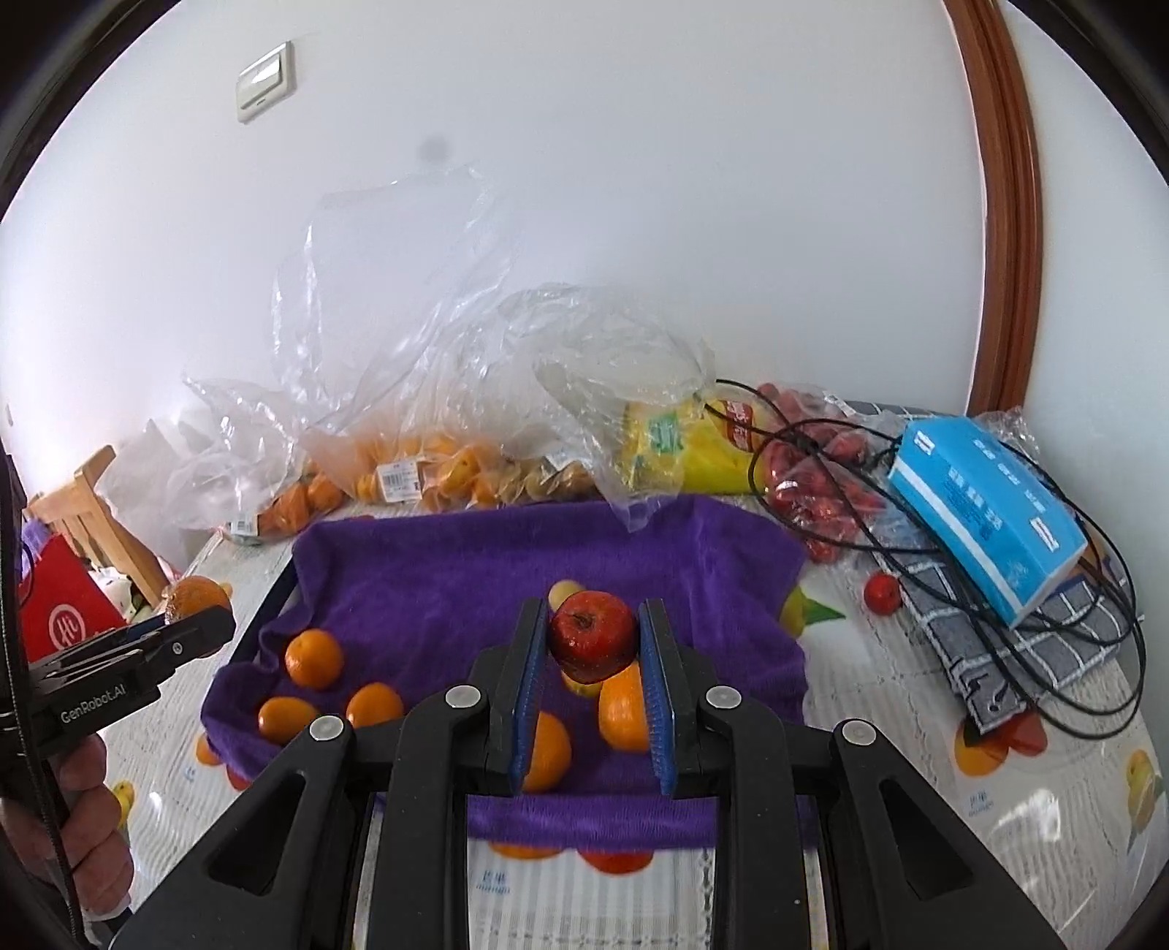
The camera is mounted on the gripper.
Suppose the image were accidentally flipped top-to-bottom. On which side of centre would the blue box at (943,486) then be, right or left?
right

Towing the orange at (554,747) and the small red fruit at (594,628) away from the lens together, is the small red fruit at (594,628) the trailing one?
yes

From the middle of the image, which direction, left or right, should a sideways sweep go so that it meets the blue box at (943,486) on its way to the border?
right

